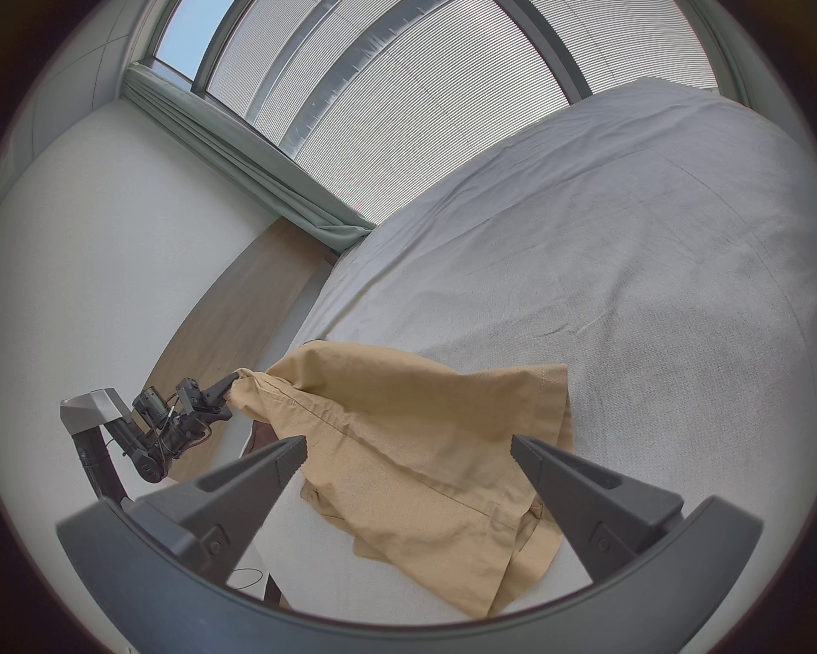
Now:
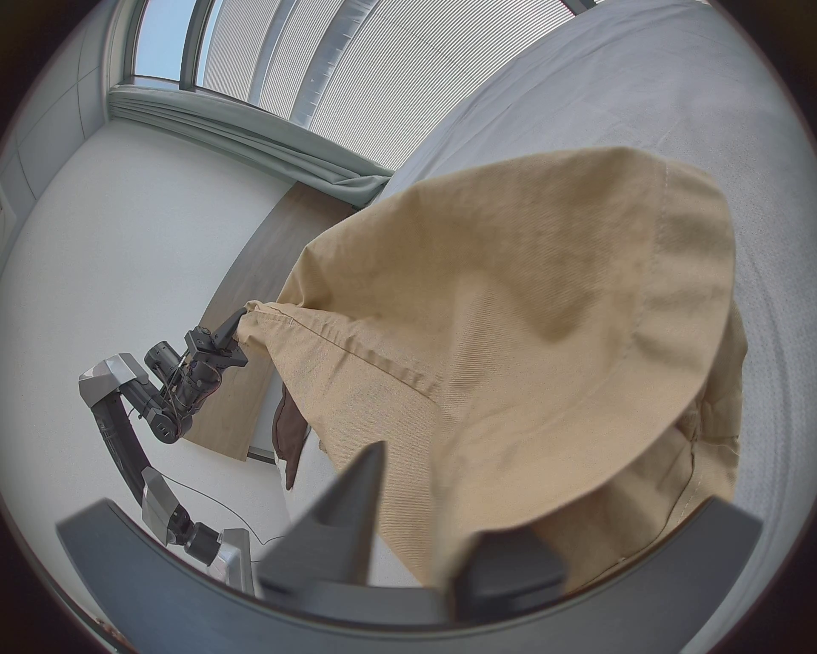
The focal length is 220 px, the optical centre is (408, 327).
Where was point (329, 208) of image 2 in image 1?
[309, 249]
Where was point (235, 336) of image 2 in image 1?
[226, 397]
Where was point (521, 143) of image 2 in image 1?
[486, 279]
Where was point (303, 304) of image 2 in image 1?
[300, 386]
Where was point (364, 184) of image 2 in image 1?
[346, 233]
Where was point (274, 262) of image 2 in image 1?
[248, 295]
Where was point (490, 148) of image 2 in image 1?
[463, 267]
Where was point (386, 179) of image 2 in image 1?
[366, 232]
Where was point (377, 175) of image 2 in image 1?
[359, 226]
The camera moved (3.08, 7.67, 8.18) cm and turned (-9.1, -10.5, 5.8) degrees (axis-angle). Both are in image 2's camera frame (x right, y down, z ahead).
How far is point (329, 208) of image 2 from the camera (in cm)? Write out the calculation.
Same point in image 1: (309, 249)
Lens distortion: too large to triangulate
Estimated depth ≈ 119.7 cm
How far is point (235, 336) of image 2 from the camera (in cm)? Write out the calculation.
Same point in image 1: (226, 397)
Lens distortion: too large to triangulate
Estimated depth ≈ 28.5 cm
